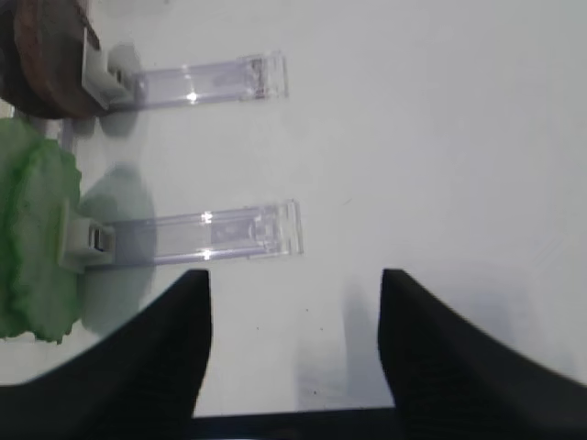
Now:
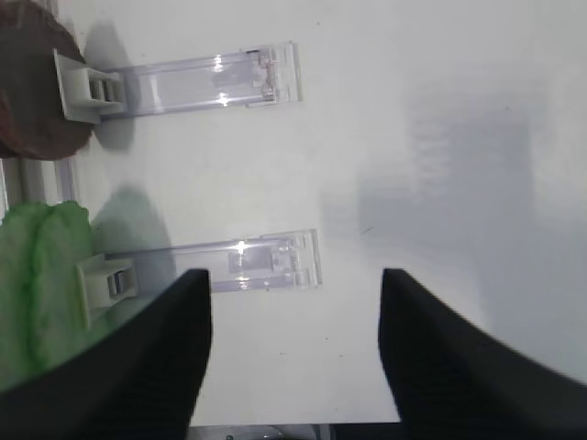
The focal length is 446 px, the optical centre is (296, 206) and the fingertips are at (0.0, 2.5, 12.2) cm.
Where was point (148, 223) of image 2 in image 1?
[136, 197]
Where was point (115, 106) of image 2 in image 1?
[124, 95]
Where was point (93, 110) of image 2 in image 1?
[104, 95]
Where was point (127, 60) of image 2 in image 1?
[140, 67]
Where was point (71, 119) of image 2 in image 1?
[85, 86]
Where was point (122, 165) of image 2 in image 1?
[120, 149]
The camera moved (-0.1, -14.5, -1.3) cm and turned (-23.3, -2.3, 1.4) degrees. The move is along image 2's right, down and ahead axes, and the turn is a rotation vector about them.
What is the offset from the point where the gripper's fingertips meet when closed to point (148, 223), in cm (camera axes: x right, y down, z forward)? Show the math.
In image 1: (136, 197)
Lens distortion: small
Corrected for the turn = (136, 197) rotated by (23.3, 2.3, -1.4) degrees = (139, 9)
Shift in y = 9 − 223 = -214 px
Pixels from centre = 9 − 206 = -197 px
Depth = (focal length × move down − pixels from centre × move ahead) / shift = (446 × (-14.5) − (-197) × (-1.3)) / (-214) = (-6467 − 256.1) / (-214) = -6723.1 / (-214) = 31.4 cm
Right of the camera = (x − centre x) × depth / focal length = (148 − 296) × 31.4 / 446 = -10.4 cm
Down from the camera = (y − centre y) × depth / focal length = (223 − 206) × 31.4 / 446 = 1.2 cm
Offset = (right, down, depth) − fingertips = (-10.4, 1.2, 31.4) − (0.0, 2.5, 12.2) = (-10.4, -1.3, 19.2) cm
Is that point where the fingertips would close? no
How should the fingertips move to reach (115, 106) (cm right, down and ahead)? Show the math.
In image 1: (124, 95)
Lens distortion: small
Corrected for the turn = (124, 95) rotated by (23.3, 2.3, -1.4) degrees = (105, -124)
Shift in y = -124 − 106 = -230 px
Pixels from centre = -124 − 206 = -330 px
Depth = (focal length × move down − pixels from centre × move ahead) / shift = (446 × (-14.5) − (-330) × (-1.3)) / (-230) = (-6467 − 429) / (-230) = -6896 / (-230) = 30.0 cm
Right of the camera ≈ -12.0 cm
Down from the camera ≈ -6.6 cm
Offset = (right, down, depth) − fingertips = (-12.0, -6.6, 30.0) − (0.0, 2.5, 12.2) = (-12.0, -9.1, 17.8) cm
Is that point where the fingertips would close? no
